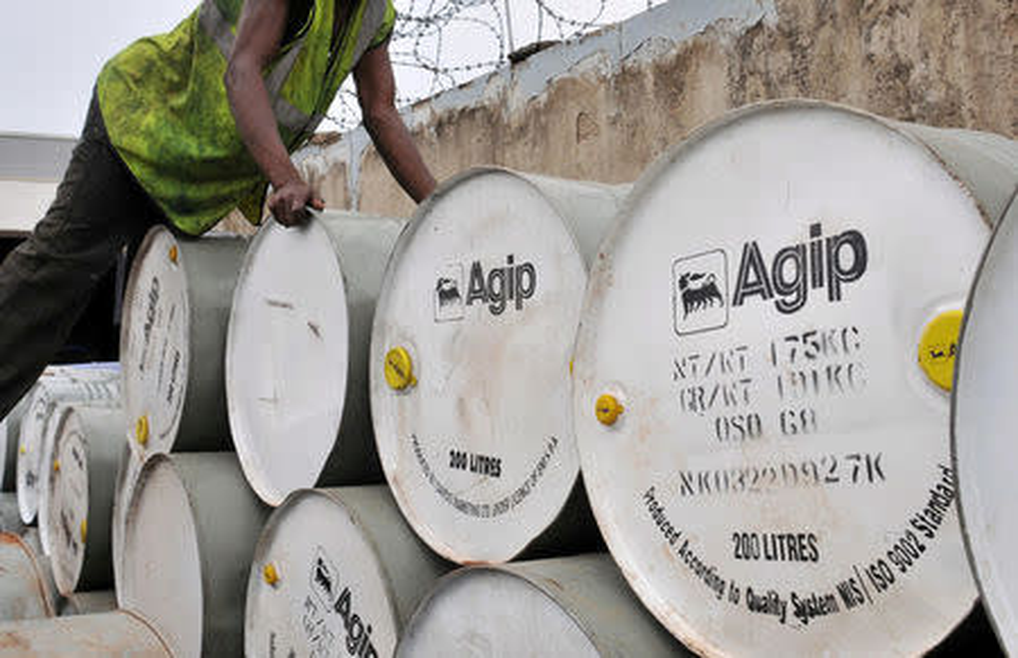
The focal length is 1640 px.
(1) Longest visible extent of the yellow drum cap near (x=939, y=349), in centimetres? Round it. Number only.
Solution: 8
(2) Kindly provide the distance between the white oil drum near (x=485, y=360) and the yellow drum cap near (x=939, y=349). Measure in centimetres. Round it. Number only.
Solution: 80
